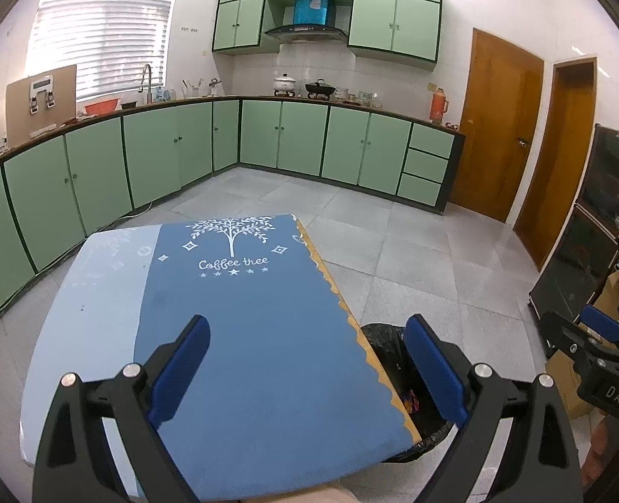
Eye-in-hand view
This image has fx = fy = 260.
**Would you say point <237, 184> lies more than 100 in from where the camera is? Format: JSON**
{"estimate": false}

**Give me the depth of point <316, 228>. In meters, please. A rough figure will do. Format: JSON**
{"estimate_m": 1.66}

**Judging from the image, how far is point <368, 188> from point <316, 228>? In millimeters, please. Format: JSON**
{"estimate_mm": 899}

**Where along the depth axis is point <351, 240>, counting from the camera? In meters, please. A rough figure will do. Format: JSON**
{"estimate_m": 1.58}

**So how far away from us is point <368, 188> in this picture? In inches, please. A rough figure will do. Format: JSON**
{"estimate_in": 89}

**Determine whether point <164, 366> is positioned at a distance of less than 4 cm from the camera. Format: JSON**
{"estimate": false}

